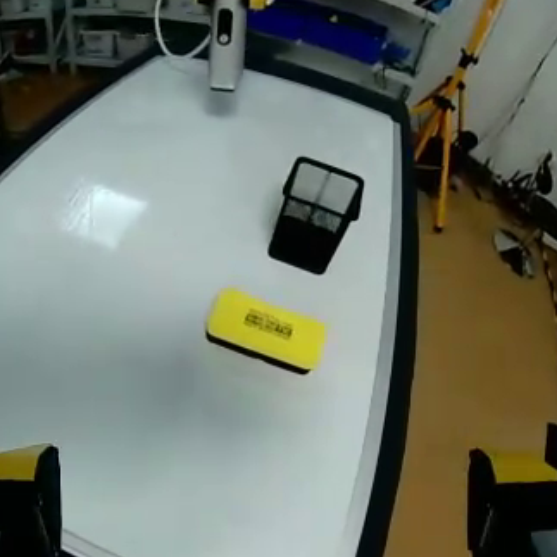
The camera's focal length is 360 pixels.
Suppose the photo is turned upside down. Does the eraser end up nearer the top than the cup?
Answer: yes
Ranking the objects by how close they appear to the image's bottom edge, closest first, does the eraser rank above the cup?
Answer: yes
